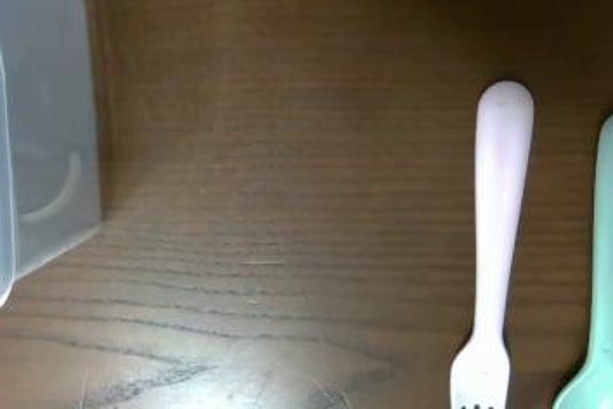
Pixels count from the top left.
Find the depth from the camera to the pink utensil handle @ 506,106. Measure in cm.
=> 22.0 cm
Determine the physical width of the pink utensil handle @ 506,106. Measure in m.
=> 0.018 m
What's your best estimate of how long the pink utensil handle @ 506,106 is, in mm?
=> 106 mm
